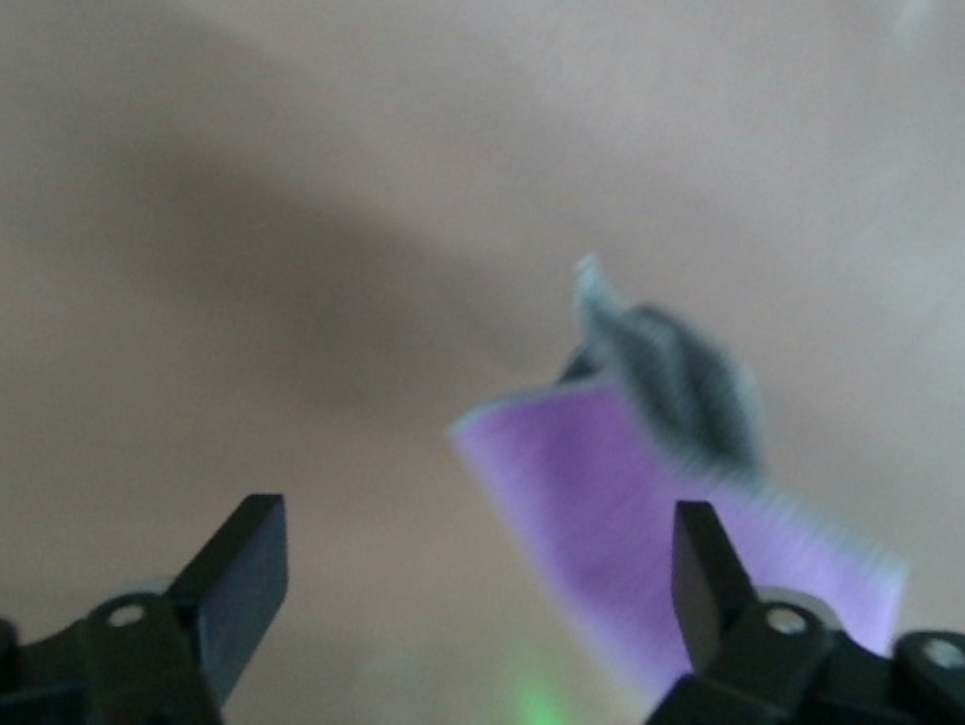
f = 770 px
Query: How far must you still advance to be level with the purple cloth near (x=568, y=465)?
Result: About 3.8 in along the axis.
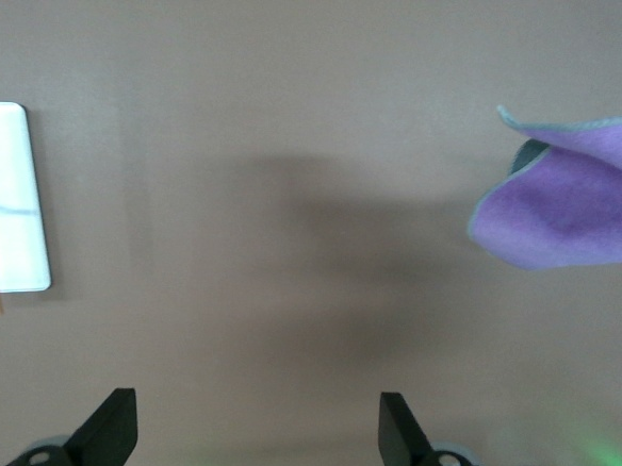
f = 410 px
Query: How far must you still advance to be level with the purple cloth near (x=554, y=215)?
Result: About 5.8 in along the axis.
